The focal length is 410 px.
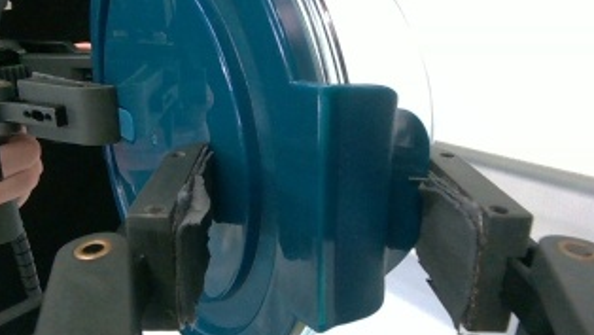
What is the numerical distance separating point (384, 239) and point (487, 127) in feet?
1.13

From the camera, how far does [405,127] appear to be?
0.09 metres

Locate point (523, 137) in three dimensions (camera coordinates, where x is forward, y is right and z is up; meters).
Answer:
(0.361, 0.193, 0.026)

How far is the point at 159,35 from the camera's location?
0.12 m

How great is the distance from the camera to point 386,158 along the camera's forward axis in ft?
0.25

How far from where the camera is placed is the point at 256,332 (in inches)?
4.13

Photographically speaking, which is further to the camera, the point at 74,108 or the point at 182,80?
the point at 74,108

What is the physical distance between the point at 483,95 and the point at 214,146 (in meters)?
0.37

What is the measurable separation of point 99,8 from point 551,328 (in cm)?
18.1

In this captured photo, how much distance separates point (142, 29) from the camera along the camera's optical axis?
0.13m

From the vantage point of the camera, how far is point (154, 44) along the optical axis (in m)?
0.12

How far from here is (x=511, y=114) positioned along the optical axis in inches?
14.82

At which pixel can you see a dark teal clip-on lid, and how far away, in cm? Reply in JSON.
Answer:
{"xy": [186, 105], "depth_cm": 10.7}

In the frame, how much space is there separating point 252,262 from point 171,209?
0.04 meters

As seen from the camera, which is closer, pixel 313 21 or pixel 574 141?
pixel 313 21

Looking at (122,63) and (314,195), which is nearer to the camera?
(314,195)

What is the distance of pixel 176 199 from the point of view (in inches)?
2.82

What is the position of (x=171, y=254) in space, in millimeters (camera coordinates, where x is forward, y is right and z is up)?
(68, -21, -15)
